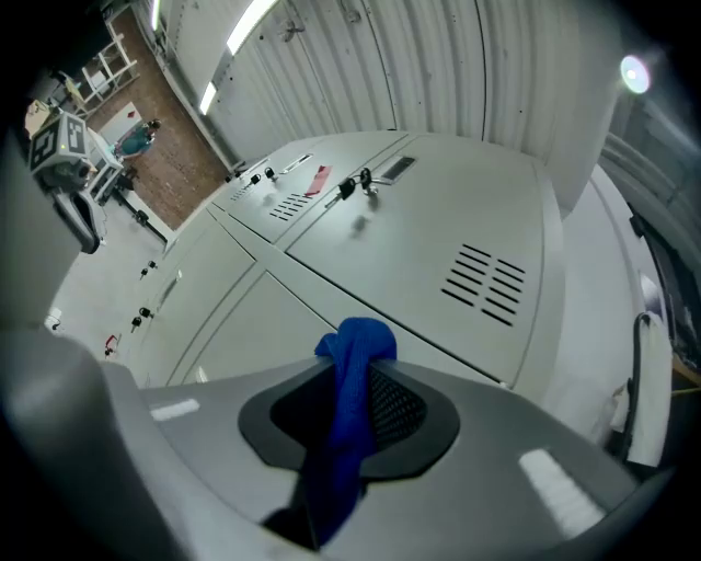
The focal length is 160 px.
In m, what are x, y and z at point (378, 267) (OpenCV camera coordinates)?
(0.021, -0.009, 0.145)

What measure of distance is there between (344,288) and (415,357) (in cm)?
7.9

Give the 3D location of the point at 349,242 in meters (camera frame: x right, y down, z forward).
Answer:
(-0.004, -0.036, 0.169)

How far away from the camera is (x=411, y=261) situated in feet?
0.460

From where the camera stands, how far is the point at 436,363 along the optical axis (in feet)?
0.316

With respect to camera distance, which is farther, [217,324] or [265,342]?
[217,324]

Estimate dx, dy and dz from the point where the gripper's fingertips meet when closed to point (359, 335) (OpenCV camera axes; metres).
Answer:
(0.011, -0.015, -0.002)

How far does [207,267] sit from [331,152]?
0.356 meters

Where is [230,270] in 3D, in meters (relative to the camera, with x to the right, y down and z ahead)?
(-0.176, -0.011, 0.204)

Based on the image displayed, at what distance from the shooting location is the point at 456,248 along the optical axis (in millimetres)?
135

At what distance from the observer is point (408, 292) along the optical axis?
0.417 feet

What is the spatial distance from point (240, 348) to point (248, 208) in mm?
286

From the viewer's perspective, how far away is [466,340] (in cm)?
9.8

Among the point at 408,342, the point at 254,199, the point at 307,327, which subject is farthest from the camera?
the point at 254,199

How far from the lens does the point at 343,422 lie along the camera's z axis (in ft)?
0.272

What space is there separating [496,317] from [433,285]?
0.055 metres

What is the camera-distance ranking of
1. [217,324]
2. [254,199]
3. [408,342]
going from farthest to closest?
[254,199], [217,324], [408,342]

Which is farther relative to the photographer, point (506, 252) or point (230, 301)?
point (230, 301)

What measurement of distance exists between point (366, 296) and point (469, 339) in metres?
0.083

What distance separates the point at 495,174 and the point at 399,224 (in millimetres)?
185

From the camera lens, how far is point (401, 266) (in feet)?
0.458

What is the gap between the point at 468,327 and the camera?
0.102m

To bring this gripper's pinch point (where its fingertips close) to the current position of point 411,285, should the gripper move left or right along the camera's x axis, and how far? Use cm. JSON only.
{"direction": "right", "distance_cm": 5.3}

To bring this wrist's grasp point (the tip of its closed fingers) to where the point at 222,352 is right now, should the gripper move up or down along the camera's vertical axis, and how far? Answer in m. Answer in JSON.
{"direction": "down", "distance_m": 0.026}

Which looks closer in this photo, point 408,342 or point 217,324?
point 408,342

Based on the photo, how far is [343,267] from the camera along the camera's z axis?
0.155 metres

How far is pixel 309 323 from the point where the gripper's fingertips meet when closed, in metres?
0.044
